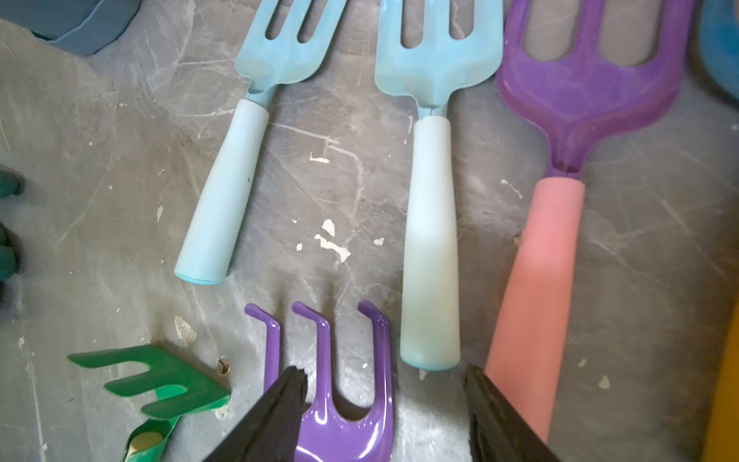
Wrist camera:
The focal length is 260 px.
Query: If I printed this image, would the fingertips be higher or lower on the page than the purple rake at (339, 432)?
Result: Higher
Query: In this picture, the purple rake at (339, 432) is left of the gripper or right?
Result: Left
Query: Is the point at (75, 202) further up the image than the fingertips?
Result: Yes
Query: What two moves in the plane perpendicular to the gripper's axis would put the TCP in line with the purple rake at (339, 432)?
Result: 1.9 centimeters left / 5.2 centimeters down
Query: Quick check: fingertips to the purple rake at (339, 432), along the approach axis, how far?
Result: ~1.1 centimeters
